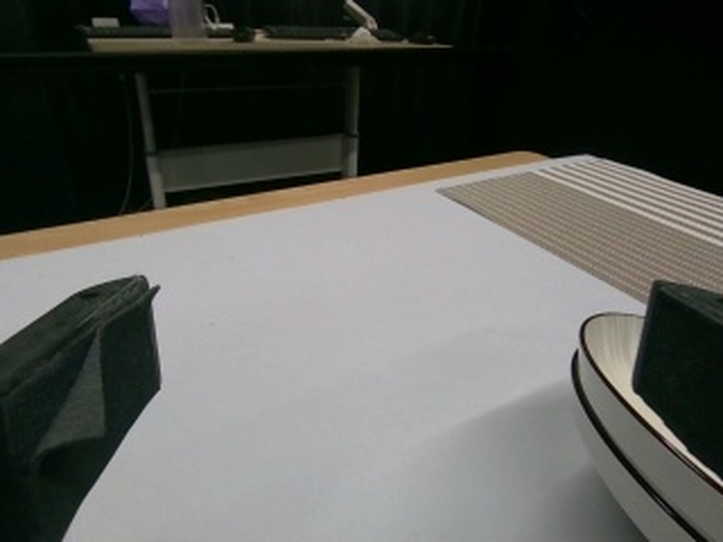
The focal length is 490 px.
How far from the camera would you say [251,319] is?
1.059 ft

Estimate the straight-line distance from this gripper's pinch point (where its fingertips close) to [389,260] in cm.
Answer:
28.9

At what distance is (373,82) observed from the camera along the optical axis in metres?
1.871

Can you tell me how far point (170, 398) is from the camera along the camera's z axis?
25.5 centimetres

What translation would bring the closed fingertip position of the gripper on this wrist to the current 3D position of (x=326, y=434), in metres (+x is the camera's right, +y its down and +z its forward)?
(-0.024, 0.073, 0.128)

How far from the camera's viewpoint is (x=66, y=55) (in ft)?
3.398

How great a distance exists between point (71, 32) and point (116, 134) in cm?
35.7

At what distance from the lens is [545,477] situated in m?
0.227

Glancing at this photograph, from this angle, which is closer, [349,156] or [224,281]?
[224,281]

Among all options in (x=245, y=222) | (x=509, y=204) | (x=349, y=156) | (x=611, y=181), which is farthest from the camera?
(x=349, y=156)

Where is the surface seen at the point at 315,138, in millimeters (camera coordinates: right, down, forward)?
(-178, -504, 1866)

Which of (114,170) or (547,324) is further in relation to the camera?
(114,170)

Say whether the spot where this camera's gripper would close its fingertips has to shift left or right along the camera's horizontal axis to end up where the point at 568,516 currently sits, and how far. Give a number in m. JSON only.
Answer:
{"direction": "right", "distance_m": 0.082}

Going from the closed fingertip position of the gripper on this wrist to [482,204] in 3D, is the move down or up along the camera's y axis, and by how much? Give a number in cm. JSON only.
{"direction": "up", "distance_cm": 7.7}

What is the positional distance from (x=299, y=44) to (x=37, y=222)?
961 millimetres

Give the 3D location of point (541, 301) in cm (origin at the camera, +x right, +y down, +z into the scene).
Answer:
(13.0, 2.2, 35.9)

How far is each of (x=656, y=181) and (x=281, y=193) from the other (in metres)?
0.448

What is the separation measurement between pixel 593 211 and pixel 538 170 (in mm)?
130

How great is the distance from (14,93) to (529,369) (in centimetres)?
156.9

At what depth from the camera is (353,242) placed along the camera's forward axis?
16.79 inches

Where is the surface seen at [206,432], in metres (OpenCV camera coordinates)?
(-0.076, 0.079, 0.238)

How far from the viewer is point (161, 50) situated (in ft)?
3.644

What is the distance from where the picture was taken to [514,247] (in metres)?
0.433

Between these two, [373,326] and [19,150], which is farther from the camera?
[19,150]

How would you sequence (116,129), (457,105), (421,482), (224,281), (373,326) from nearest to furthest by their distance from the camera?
(421,482), (373,326), (224,281), (116,129), (457,105)

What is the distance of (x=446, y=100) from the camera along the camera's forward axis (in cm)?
180.1

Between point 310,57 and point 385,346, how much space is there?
112.7 cm
